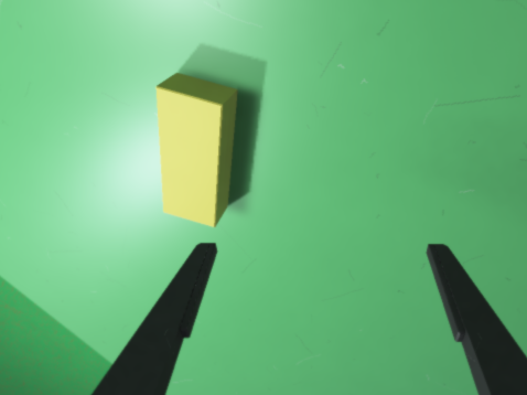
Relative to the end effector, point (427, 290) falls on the right.
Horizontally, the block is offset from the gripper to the left.
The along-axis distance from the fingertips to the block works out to 9.6 centimeters.
